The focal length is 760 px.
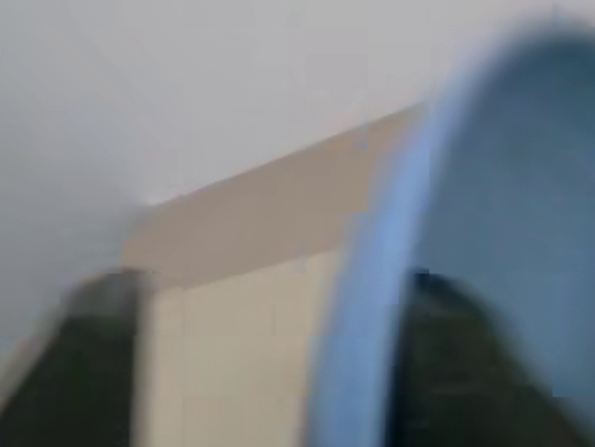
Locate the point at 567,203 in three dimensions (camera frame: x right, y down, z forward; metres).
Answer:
(0.051, -0.004, 0.157)

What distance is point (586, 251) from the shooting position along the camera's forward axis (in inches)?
6.34

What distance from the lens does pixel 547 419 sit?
0.226 ft

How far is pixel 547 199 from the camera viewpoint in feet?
0.499

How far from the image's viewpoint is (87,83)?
78.8 cm

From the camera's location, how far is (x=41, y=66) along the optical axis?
78.5 cm

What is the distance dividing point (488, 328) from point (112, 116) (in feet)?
2.525

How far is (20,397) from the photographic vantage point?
6.5cm

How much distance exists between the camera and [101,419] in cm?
6.4

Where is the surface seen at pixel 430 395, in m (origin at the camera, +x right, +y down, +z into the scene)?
(0.012, 0.015, 0.070)

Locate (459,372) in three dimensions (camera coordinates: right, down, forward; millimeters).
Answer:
(14, 13, 71)

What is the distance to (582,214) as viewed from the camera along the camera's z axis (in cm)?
16.0

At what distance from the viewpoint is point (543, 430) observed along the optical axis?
0.068m
